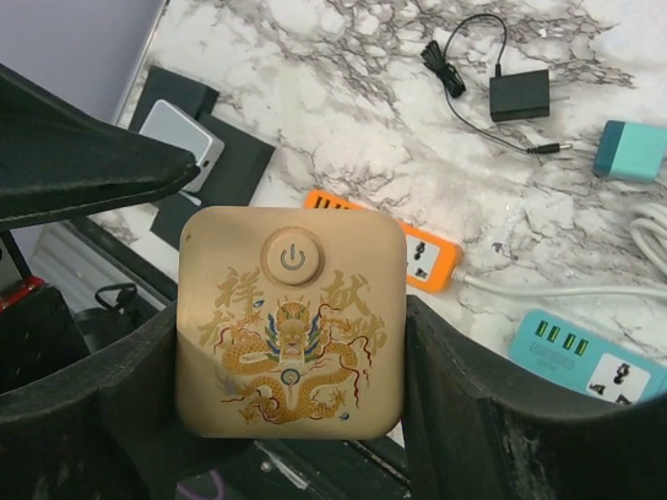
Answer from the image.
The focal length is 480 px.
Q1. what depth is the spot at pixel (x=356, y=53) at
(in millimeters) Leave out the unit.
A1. 506

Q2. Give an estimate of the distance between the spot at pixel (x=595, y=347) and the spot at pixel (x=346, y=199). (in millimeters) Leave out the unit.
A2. 261

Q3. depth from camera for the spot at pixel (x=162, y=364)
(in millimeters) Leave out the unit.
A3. 108

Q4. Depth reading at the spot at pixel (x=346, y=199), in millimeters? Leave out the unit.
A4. 500

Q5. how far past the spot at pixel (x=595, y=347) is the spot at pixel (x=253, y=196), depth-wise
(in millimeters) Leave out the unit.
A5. 175

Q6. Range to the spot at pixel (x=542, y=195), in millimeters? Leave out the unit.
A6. 423

